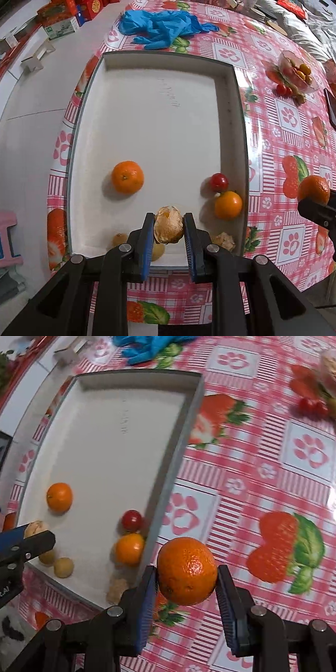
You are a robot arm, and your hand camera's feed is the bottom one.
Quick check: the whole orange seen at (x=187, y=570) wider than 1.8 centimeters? yes
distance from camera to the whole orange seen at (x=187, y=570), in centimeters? About 9.8 centimeters.
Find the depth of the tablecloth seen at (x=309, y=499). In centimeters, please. That's 20.0 centimeters.
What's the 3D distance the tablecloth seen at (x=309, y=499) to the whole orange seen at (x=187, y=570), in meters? roughly 0.176 meters
